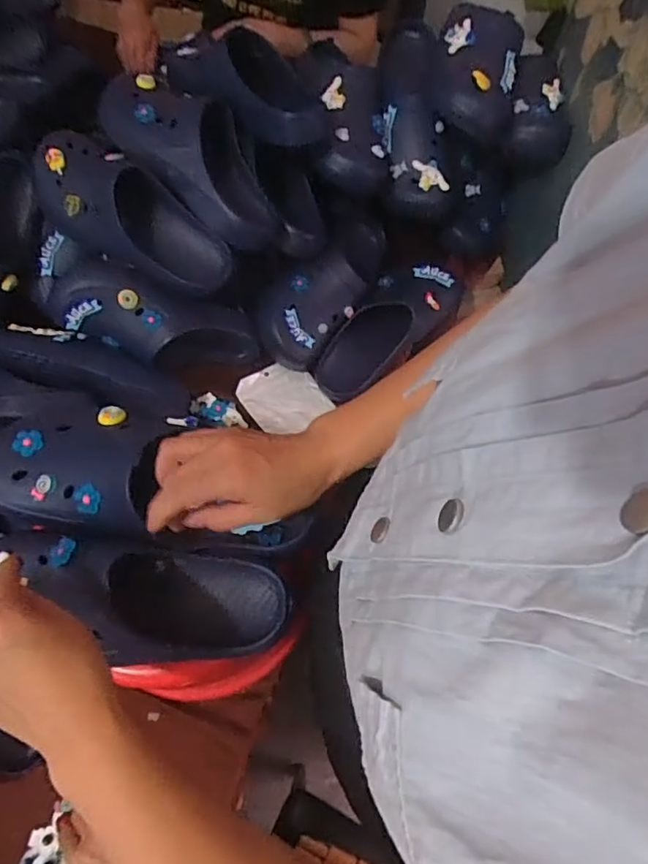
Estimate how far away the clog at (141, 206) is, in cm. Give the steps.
Edges: (33, 157), (230, 279)
Physical size: about 30.6 cm
Apparent size = sqrt((230 - 33)^2 + (279 - 157)^2) = 232 px
Focal length: about 570 px
Distance from the camera = focal length * physical size / apparent size = 570 * 30.6 / 232 = 75.2 cm
